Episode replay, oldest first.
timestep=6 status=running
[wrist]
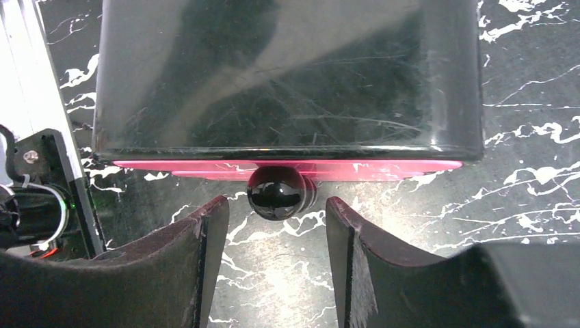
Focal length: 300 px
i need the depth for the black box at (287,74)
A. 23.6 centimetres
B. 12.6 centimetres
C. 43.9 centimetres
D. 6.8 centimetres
B
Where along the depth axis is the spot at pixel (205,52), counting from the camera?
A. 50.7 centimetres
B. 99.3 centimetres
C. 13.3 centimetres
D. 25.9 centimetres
C
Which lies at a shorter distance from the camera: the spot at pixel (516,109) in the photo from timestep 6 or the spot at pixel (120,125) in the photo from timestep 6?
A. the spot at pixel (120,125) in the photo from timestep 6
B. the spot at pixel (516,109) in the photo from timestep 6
A
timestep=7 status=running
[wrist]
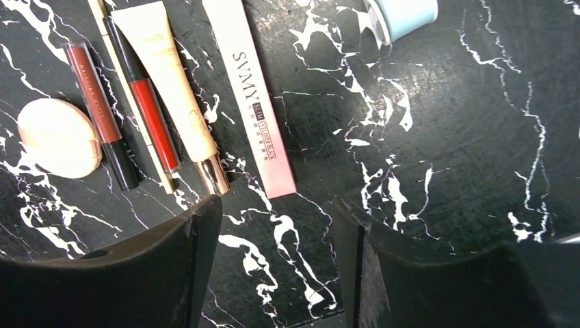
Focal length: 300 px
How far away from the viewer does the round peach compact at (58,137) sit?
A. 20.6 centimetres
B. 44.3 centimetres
A
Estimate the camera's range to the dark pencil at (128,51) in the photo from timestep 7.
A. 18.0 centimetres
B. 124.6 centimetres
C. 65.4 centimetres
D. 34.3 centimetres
A
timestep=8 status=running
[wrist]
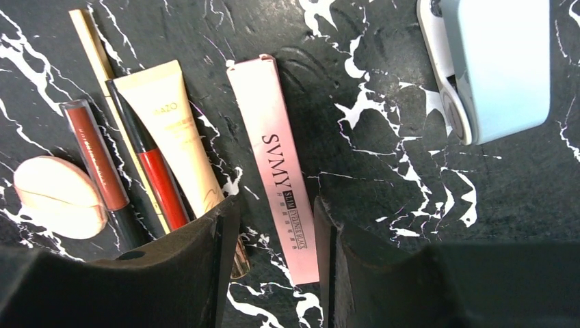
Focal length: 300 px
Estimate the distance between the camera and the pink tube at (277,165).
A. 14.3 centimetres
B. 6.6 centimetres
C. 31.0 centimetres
A
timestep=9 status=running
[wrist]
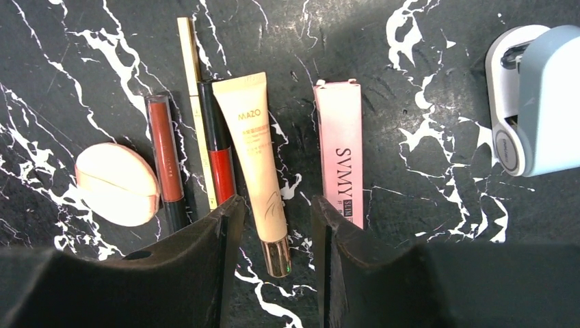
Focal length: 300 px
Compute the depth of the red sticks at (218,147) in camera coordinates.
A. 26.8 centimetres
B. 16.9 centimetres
B
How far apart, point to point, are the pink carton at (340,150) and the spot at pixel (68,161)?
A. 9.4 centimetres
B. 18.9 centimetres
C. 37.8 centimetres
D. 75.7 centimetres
B
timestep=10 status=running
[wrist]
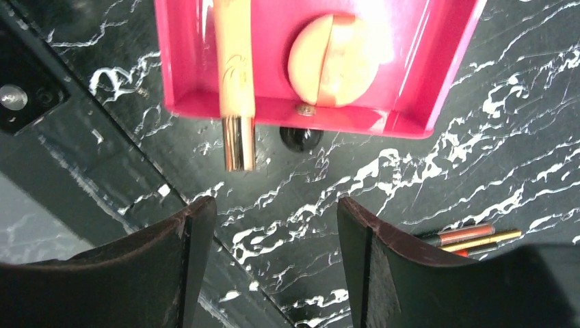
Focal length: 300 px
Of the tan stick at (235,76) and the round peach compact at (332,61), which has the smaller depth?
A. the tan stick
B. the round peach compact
A
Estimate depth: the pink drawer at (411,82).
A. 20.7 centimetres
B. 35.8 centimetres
A
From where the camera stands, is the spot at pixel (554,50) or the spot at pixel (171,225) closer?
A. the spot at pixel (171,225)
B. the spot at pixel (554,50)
A
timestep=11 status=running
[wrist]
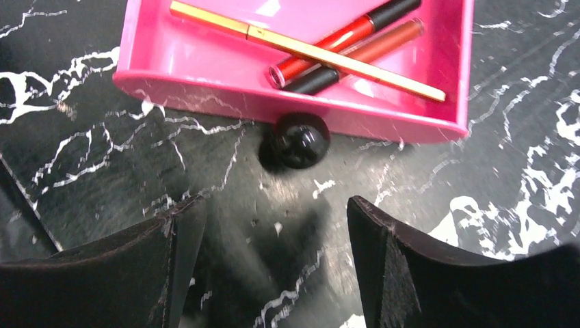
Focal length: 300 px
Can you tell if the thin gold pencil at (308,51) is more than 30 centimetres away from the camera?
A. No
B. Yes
A
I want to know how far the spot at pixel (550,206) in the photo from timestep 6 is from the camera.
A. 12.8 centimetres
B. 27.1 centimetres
B
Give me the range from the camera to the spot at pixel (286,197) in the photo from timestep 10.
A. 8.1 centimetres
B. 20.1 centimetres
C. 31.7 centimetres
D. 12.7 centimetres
C
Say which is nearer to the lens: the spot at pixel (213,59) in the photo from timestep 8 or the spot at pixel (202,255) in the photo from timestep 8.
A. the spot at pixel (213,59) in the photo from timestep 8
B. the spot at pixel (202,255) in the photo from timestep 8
B
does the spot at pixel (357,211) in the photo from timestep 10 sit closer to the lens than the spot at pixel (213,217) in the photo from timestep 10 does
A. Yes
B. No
A
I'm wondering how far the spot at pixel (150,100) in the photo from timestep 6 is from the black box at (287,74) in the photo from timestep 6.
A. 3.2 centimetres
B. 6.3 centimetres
B
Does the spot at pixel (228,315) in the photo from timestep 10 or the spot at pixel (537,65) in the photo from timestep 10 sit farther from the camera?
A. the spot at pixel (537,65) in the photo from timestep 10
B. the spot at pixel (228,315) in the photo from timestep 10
B
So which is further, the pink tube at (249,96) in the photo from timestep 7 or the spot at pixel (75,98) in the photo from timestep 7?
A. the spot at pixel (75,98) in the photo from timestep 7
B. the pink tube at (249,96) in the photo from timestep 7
A
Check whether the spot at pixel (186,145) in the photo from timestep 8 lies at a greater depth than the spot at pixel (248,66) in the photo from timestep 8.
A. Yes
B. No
A
